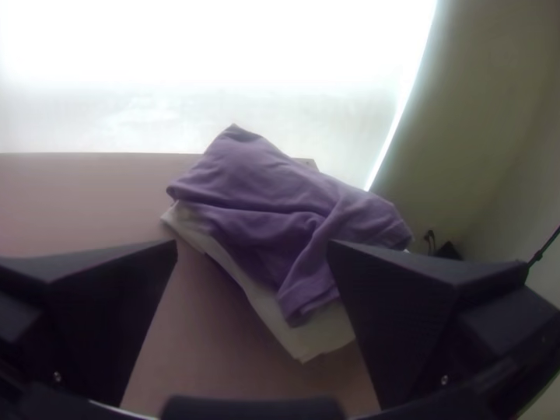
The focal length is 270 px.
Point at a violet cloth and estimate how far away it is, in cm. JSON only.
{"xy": [275, 208], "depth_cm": 29.3}
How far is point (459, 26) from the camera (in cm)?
53.2
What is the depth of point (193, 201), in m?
0.32
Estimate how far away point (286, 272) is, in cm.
26.4
